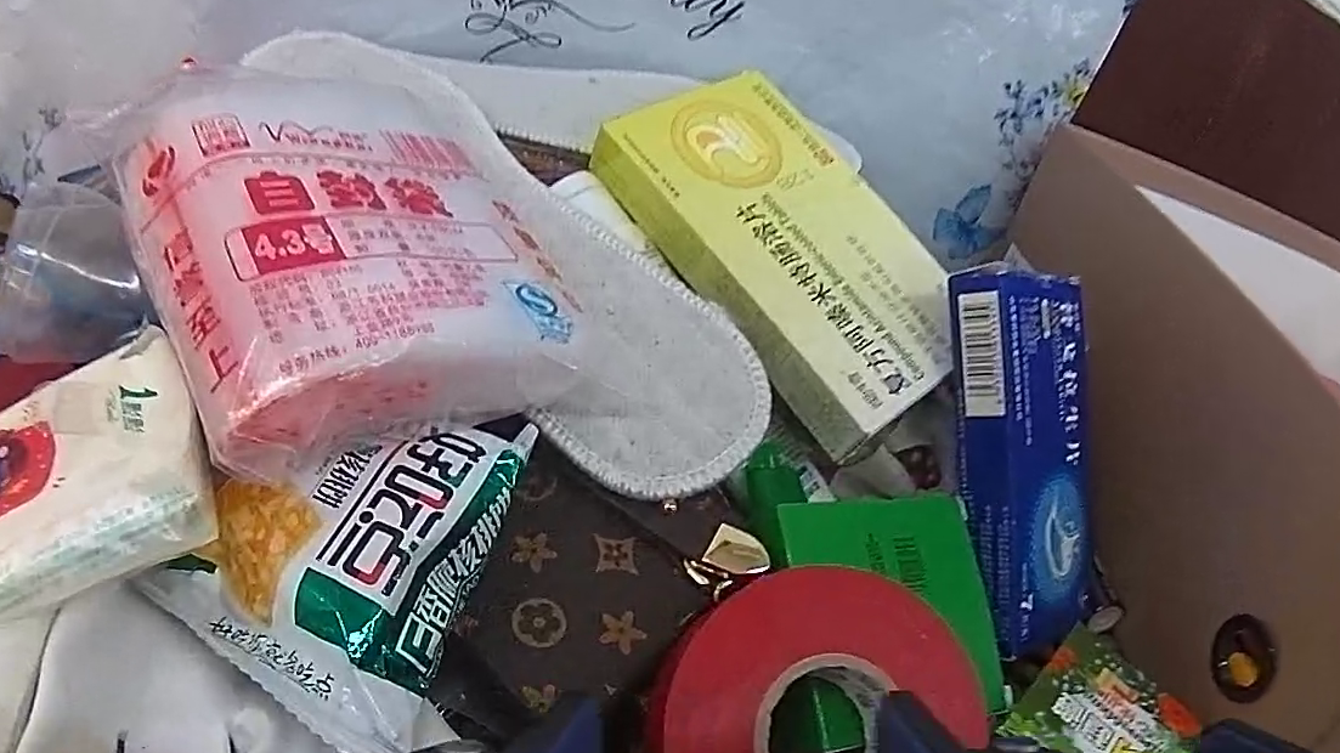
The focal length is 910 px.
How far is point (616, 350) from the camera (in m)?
0.21
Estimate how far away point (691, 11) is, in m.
0.31
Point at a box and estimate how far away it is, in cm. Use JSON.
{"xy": [750, 203], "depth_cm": 24.7}
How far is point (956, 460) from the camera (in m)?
0.25
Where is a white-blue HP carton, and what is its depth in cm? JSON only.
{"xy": [1012, 317], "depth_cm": 23.4}
